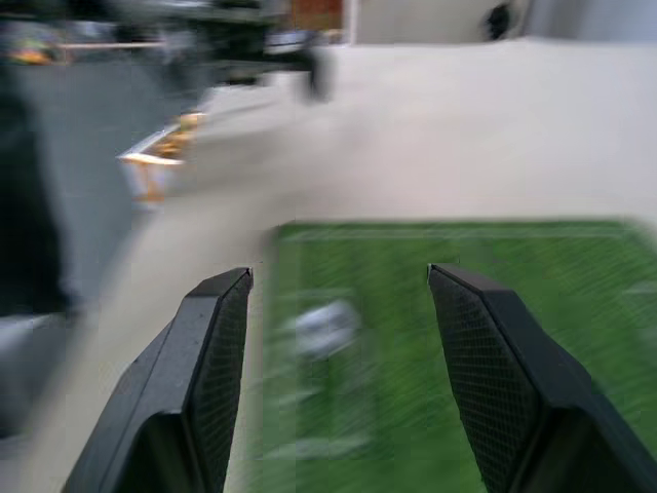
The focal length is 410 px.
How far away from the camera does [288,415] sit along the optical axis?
0.154 m

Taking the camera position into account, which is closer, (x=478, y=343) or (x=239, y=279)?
(x=478, y=343)

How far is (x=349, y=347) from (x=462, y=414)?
0.094 m

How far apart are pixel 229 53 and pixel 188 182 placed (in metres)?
0.093

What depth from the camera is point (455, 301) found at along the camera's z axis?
0.087m

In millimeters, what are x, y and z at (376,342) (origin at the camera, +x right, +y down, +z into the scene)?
(23, 42, 176)

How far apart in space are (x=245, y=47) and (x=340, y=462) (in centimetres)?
24.4

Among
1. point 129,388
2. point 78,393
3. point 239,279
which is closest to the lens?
point 129,388

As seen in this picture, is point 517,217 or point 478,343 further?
point 517,217

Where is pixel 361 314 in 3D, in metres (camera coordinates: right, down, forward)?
(0.018, 0.032, 0.188)

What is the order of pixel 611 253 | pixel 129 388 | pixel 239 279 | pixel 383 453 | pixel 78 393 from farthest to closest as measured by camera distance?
pixel 611 253
pixel 78 393
pixel 383 453
pixel 239 279
pixel 129 388

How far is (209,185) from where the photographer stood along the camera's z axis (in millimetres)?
291

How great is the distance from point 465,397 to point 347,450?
77 millimetres

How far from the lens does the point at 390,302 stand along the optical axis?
0.193m

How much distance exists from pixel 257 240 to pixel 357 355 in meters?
0.098

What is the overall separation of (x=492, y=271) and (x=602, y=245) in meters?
0.068

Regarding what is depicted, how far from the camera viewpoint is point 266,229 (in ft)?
0.804

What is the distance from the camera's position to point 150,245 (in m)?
0.240

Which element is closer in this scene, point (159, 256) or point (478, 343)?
point (478, 343)

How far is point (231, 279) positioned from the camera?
0.092m

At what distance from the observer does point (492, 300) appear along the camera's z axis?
0.244ft

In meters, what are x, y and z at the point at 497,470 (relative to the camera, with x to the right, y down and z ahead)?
(0.029, 0.038, 0.068)

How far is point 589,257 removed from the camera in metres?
0.213
